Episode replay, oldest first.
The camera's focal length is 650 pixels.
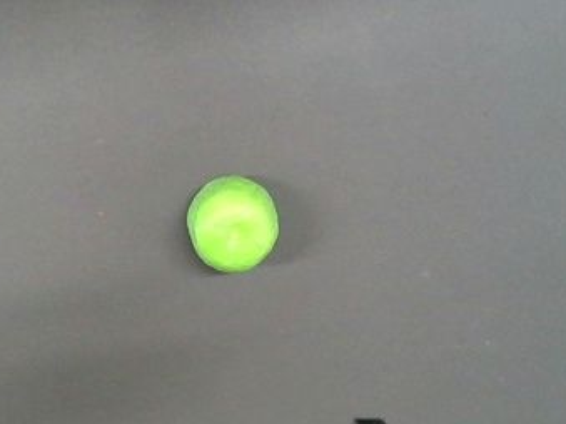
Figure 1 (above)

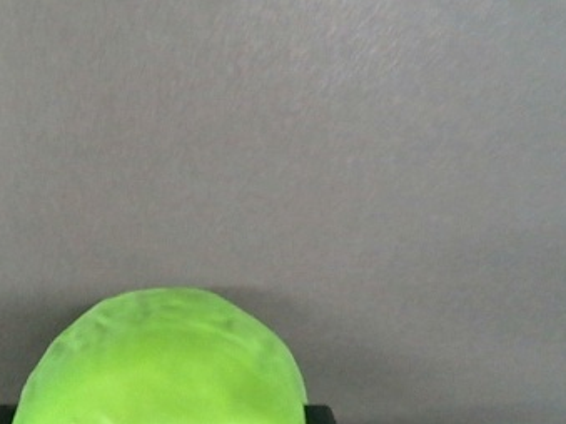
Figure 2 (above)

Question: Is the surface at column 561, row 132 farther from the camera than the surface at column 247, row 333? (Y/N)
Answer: Y

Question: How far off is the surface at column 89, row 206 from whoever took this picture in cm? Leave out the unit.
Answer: 18.2

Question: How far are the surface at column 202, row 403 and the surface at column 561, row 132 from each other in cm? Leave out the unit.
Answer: 13.7

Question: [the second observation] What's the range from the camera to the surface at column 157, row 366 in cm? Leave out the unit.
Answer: 12.9

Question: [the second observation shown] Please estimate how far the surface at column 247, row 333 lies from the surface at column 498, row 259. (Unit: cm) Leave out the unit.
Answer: 8.8

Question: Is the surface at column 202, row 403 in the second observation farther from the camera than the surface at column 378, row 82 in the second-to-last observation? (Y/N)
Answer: N

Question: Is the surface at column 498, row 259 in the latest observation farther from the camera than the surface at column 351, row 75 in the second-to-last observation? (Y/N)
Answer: N

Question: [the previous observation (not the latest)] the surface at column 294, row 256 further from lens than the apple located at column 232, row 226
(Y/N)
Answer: Y

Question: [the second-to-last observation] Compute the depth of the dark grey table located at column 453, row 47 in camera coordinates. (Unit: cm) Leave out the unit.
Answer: 56.7

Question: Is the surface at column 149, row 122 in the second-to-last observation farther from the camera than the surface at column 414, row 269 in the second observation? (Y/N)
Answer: Y

